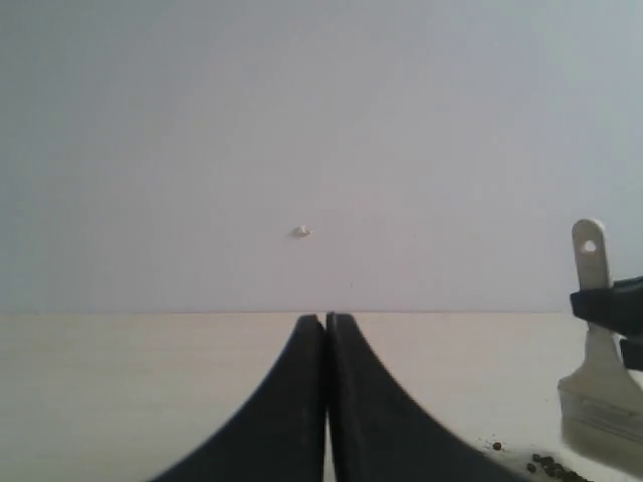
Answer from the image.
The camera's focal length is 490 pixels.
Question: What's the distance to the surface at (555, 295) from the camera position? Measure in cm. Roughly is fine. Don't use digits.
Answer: eighty-two centimetres

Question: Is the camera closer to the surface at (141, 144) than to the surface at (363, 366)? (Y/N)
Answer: N

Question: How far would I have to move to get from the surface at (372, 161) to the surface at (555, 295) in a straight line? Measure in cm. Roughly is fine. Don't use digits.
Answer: forty centimetres

